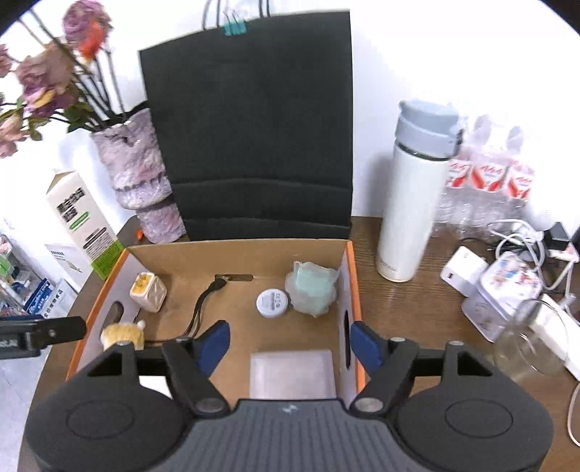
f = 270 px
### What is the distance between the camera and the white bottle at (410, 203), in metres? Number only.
0.26

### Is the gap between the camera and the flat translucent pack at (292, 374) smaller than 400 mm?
yes

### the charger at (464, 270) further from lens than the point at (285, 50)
yes

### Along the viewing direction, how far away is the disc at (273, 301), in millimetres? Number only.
338

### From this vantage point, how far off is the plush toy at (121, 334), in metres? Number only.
0.27

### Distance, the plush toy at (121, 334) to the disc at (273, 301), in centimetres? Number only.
20

